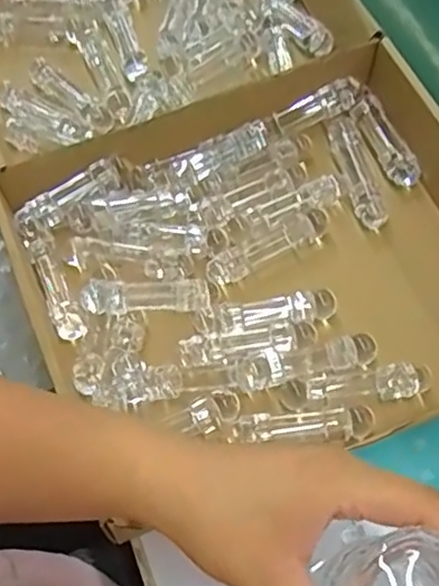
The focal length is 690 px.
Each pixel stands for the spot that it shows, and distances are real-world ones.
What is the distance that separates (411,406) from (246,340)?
11.7 cm

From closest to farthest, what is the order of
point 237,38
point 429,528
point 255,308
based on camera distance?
point 429,528 → point 255,308 → point 237,38

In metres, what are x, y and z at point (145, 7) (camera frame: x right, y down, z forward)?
(-0.069, -0.256, 0.664)

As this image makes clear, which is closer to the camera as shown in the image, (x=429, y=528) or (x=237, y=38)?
(x=429, y=528)

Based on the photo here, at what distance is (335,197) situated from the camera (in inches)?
20.85

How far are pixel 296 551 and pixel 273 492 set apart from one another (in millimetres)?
26

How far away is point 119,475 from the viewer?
28.5 cm

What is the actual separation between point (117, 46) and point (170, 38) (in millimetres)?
60

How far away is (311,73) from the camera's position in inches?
21.41

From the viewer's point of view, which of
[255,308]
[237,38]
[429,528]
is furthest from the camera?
[237,38]

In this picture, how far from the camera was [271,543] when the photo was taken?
0.267 metres

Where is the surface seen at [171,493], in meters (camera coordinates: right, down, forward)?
(-0.020, 0.084, 0.277)

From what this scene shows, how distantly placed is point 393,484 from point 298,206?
0.965 feet

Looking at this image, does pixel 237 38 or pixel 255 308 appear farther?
pixel 237 38

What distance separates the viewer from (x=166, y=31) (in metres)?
0.609

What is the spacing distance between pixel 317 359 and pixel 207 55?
0.949 ft

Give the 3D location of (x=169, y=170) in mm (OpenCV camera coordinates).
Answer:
(-38, -90, 534)

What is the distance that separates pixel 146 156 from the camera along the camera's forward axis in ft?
1.741

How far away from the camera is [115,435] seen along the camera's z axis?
296 mm

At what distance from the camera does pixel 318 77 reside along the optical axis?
54.7 centimetres

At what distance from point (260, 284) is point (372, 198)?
0.104 meters

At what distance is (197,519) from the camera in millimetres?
274
